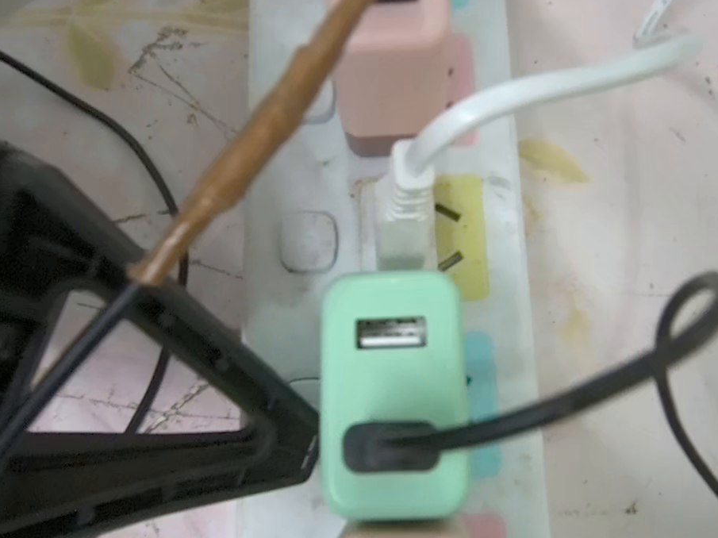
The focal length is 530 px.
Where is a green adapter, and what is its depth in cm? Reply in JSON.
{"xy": [390, 324], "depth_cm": 9.1}
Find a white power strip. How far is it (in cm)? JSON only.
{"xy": [305, 241], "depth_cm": 14.7}
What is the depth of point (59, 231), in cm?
8.7
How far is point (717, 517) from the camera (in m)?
0.16
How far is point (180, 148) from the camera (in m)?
0.18
